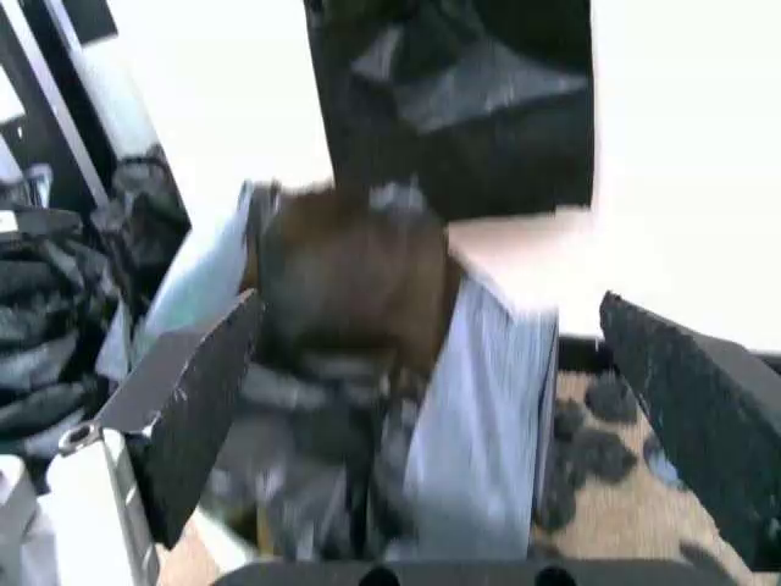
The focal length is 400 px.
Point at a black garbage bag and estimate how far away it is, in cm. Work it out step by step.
Pixel: (461, 94)
Edges: (322, 110), (592, 110)
Size in the image = 592 - 322 = 270 px
True size ~ 32.5 cm
Depth = focal length * true size / size in the image = 400 * 32.5 / 270 = 48.1 cm
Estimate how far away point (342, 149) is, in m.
0.55
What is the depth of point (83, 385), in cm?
72.0
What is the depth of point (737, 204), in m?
0.44
